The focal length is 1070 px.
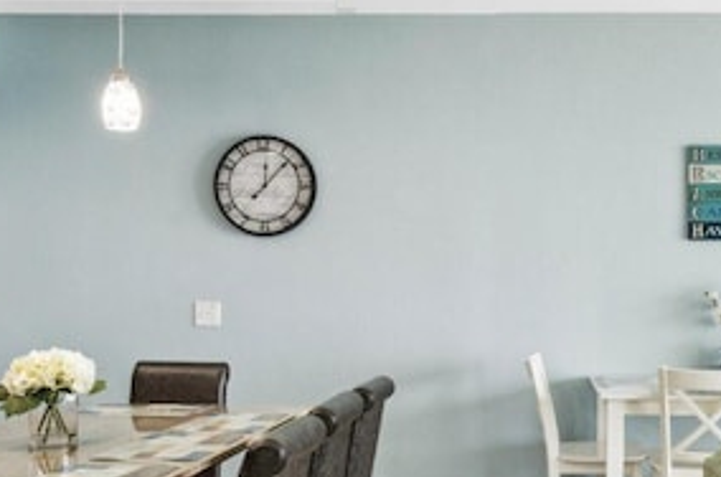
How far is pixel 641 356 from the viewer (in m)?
4.96

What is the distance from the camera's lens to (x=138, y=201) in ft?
17.7

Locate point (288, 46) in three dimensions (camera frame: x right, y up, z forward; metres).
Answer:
(-0.33, 0.91, 5.31)

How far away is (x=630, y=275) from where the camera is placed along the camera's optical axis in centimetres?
498

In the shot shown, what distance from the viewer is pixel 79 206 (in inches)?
214

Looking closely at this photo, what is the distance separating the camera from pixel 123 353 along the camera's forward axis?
5.37 m

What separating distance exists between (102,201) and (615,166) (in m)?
2.46

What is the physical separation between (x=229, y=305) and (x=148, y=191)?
2.20 ft

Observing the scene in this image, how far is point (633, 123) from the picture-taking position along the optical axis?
5.01 meters

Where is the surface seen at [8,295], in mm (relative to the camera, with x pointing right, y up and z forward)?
(-1651, -283, 5470)

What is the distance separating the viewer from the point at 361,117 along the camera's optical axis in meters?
5.24

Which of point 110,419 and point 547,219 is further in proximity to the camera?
point 547,219

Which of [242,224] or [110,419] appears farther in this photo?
[242,224]

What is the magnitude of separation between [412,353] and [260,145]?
1227 mm

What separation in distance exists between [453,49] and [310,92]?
0.71 m

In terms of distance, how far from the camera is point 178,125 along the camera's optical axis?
5.38 metres

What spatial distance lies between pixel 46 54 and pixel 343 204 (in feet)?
5.20

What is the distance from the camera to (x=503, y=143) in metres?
5.12

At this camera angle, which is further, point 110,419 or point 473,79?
point 473,79

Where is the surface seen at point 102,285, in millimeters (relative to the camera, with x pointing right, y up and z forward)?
(-1208, -232, 5404)

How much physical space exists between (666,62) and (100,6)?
262 cm
